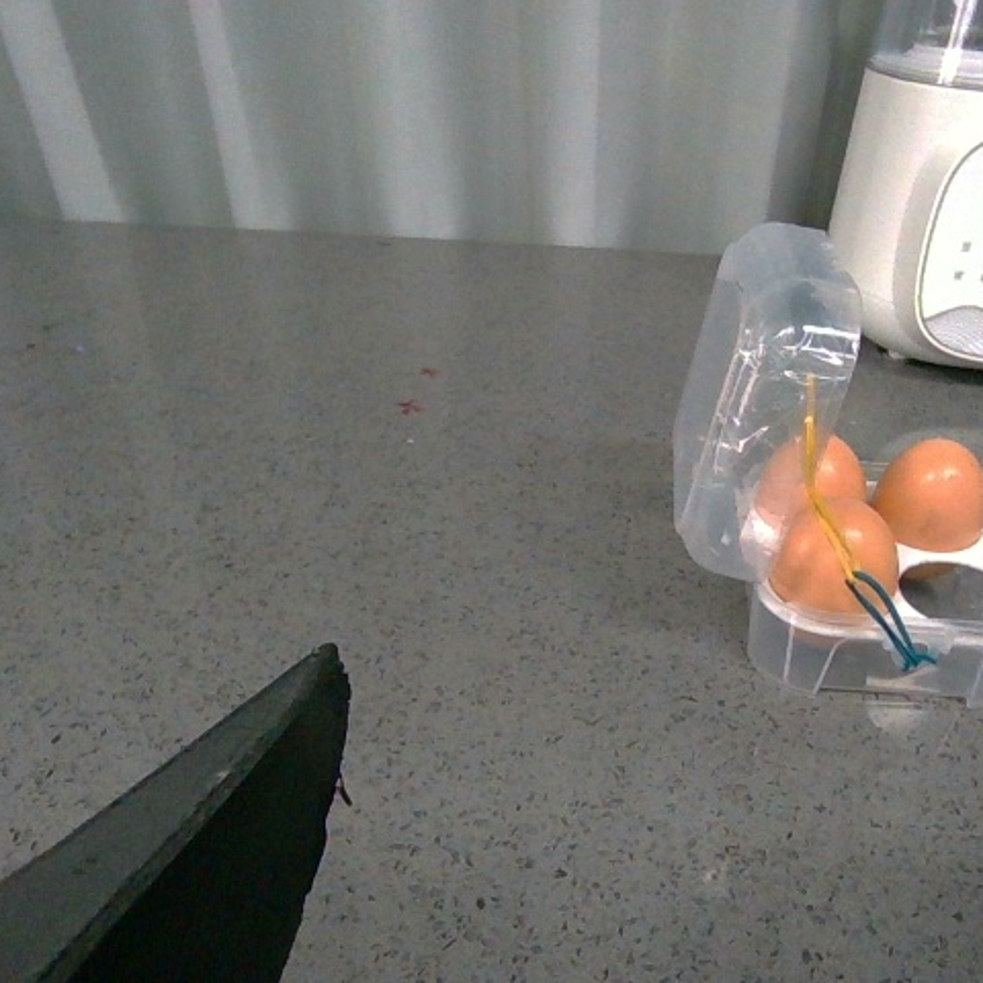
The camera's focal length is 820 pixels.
how much left or right till im lined up with the box near 822,654
2.4 in to the right
After going 9 in forward, am I still short of the box near 822,654?
No
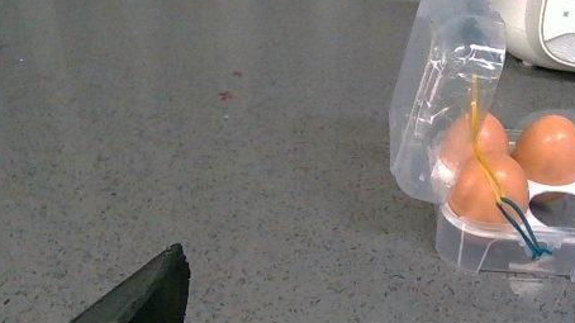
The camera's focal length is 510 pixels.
how much left or right till im lined up with the box near 531,232
3.2 in to the right
After going 2.3 in forward, am I still short of the box near 531,232?
Yes
